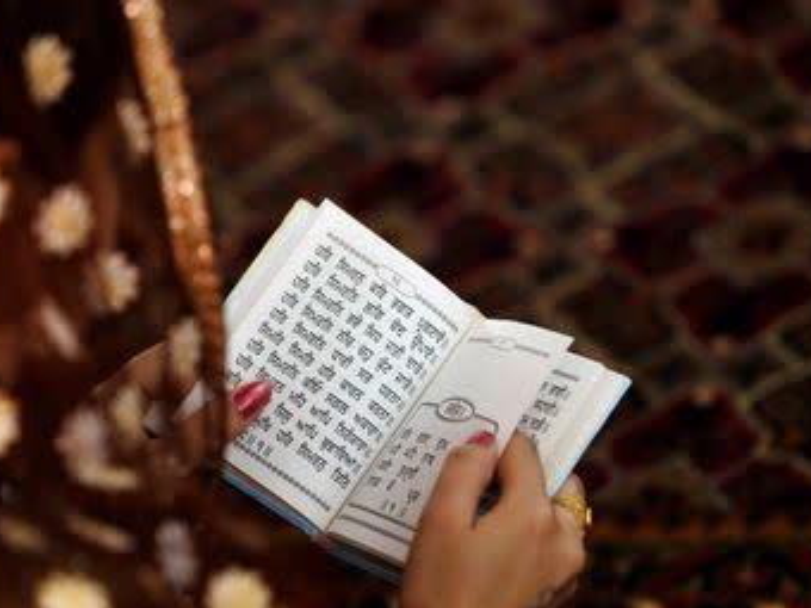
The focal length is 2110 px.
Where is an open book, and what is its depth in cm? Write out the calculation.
Location: (387, 382)
Edge pixels: (230, 344), (592, 435)
Span in the image = √((592 - 230)² + (435 - 344)²) = 373 px
Real span ≈ 16.2 cm
Distance = focal length · real span / span in the image = 2110 · 16.2 / 373 = 91.6 cm
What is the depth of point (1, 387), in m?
0.69
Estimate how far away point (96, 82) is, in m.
0.71
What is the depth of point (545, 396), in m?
0.91
